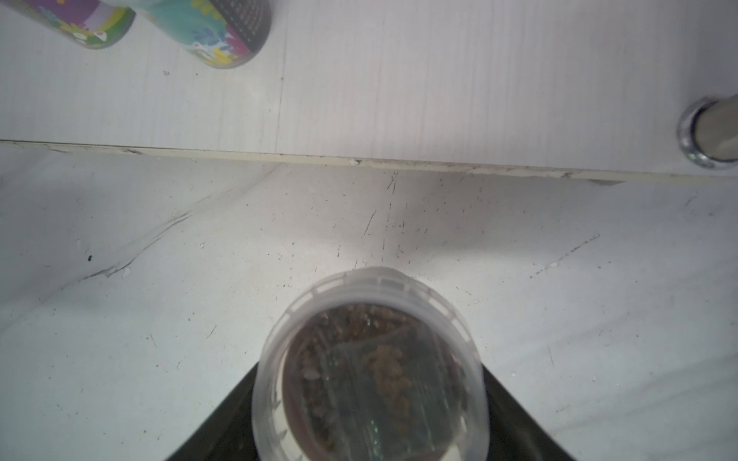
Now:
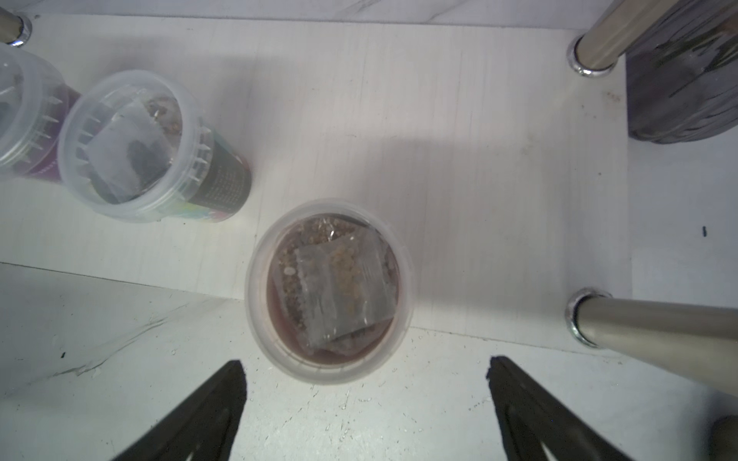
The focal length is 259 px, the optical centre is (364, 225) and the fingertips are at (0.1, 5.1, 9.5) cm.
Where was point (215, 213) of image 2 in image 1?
[233, 40]
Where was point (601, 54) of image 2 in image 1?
out of view
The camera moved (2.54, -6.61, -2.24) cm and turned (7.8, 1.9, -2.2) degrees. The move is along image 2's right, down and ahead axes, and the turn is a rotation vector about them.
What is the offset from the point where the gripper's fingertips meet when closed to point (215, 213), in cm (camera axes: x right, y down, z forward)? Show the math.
In image 1: (233, 40)
Lens distortion: small
Without the rotation = (233, 40) rotated by (-7.8, -1.9, 2.2) degrees = (240, 82)
Parallax in y = 82 - 213 = -131 px
Pixels from centre = 82 - 225 = -143 px
Depth = (focal length * move down - pixels from centre * move ahead) / parallax = (259 * (-6.61) - (-143) * (-2.24)) / (-131) = (-1711.99 - 320.32) / (-131) = -2032.31 / (-131) = 15.5 cm
Right of the camera = (x - centre x) * depth / focal length = (215 - 364) * 15.5 / 259 = -8.9 cm
Down from the camera = (y - centre y) * depth / focal length = (213 - 225) * 15.5 / 259 = -0.7 cm
Offset = (right, down, depth) - fingertips = (-8.9, -0.7, 15.5) - (0.1, 5.1, 9.5) = (-9.0, -5.8, 6.0) cm
If I closed now, would that point be between the fingertips? no
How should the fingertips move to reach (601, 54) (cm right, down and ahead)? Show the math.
In image 1: out of view, so can't triangulate
Depth by eye: about 15.9 cm
Right of the camera: about 14.6 cm
Down from the camera: about -9.8 cm
Offset = (right, down, depth) - fingertips = (14.6, -9.8, 15.9) - (0.1, 5.1, 9.5) = (14.5, -14.9, 6.4) cm
If I closed now, would that point be between the fingertips? no
